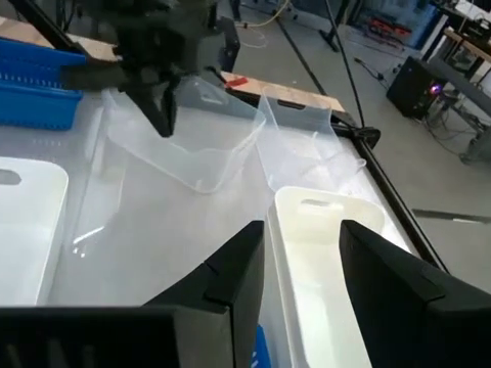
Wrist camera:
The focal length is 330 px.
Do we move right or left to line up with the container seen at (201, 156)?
left
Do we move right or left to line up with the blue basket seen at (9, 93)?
left
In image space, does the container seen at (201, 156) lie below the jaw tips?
no
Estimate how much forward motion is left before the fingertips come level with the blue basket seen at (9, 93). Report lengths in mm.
roughly 292 millimetres
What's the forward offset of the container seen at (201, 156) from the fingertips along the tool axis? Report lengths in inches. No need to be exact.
roughly 15 inches
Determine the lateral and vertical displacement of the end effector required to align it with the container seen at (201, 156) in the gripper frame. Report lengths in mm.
left by 129 millimetres, down by 85 millimetres
